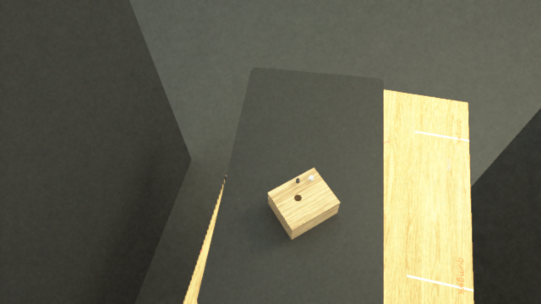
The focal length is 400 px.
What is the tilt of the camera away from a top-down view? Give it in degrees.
32 deg
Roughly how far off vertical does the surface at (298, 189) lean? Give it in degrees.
90 deg
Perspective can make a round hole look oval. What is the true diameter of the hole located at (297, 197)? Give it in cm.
1.6 cm
